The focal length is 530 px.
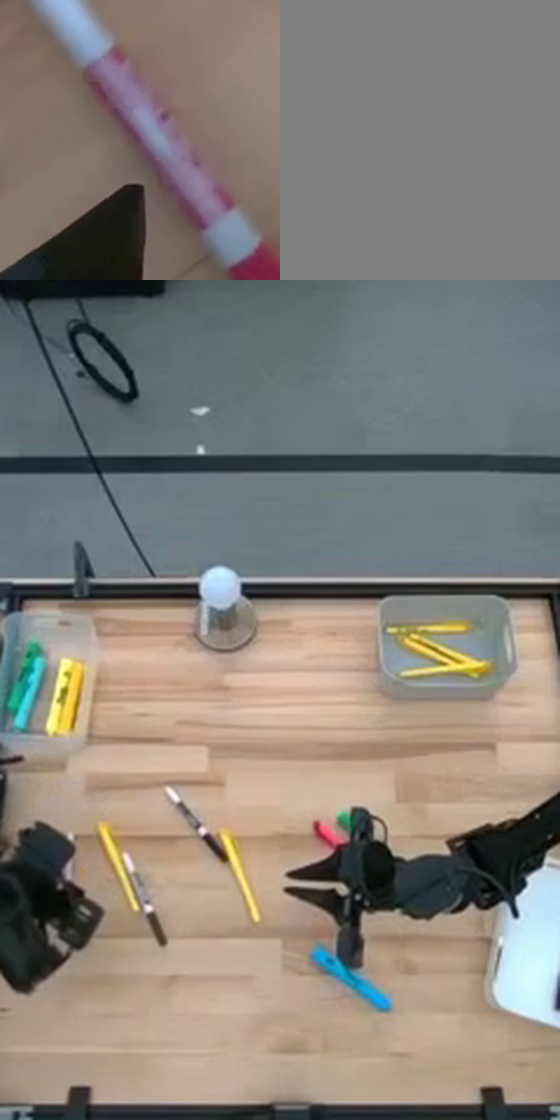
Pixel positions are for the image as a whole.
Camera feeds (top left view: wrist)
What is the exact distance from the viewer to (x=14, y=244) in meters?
0.143

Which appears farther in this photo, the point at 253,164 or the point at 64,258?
the point at 253,164

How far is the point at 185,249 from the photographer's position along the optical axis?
14.1cm

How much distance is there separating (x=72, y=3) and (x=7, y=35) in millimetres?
19

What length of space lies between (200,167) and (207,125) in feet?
0.039

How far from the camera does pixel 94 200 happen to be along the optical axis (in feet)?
0.463

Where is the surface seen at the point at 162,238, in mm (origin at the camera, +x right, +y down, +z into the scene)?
(6, 26, 141)

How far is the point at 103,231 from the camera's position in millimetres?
83

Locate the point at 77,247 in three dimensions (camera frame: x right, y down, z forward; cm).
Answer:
(-0.9, 1.6, 7.8)

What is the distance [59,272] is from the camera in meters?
0.071

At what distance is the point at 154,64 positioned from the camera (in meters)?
0.138

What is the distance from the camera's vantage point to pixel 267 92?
0.137 m

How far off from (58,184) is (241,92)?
0.054 m

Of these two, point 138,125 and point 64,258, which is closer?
point 64,258

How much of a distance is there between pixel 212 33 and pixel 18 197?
6.6 centimetres

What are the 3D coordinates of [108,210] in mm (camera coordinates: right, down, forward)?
(-5, 12, 93)

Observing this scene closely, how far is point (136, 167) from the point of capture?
0.140m

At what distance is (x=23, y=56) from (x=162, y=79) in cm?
3.6

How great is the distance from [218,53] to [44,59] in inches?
1.78

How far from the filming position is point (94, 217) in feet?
0.296
